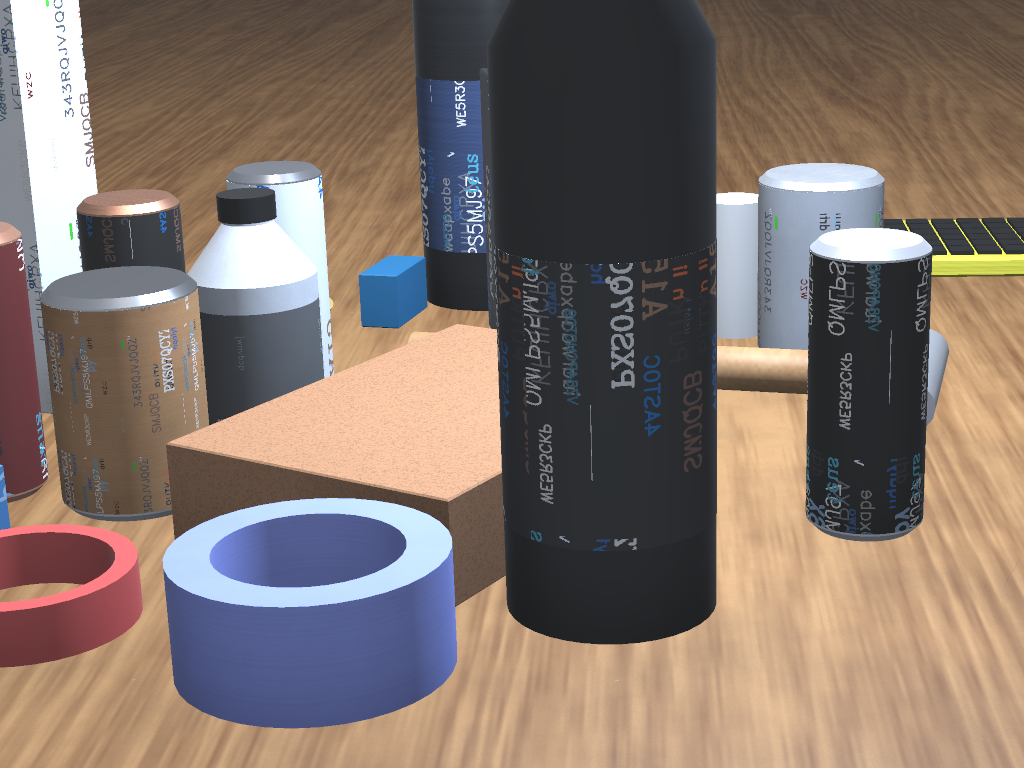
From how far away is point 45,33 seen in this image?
1007mm

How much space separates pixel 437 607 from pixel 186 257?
2.608ft

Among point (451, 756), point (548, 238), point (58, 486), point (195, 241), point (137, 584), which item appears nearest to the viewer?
point (451, 756)

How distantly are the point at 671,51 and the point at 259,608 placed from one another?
251 millimetres

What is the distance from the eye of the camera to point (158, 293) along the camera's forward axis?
85.5 centimetres

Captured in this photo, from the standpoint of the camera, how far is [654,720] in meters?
0.67

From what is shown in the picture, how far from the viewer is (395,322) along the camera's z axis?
120.2 cm

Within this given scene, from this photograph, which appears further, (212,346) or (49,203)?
(49,203)

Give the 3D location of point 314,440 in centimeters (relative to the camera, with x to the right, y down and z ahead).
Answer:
(-9.0, 2.6, 83.2)

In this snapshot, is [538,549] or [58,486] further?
[58,486]

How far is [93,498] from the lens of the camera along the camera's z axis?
87.4cm

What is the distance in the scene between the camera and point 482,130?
1.16 m

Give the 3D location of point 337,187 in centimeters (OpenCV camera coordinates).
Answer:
(-16.1, -18.1, 169.2)

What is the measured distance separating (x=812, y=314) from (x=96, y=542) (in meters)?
0.33

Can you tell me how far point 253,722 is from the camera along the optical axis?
672 millimetres

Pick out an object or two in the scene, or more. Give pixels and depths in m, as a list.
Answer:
- cylinder (737,265): 1.139 m

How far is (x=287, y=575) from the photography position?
750mm

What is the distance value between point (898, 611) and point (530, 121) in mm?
253
